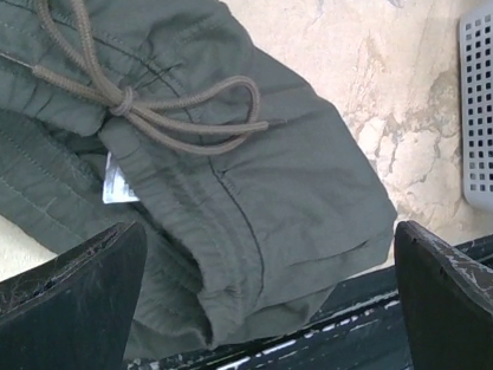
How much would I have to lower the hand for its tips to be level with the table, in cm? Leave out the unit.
20.9
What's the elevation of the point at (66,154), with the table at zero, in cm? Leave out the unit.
4.2
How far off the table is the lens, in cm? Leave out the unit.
33.8
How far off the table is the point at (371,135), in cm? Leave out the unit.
0.0
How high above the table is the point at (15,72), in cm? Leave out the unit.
8.4
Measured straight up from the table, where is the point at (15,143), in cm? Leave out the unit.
3.5
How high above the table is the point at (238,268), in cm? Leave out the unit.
5.9
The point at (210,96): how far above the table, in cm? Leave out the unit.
8.9
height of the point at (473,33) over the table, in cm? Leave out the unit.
2.9
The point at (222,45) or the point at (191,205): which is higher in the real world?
point at (222,45)
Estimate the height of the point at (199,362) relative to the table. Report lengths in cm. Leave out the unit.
0.0
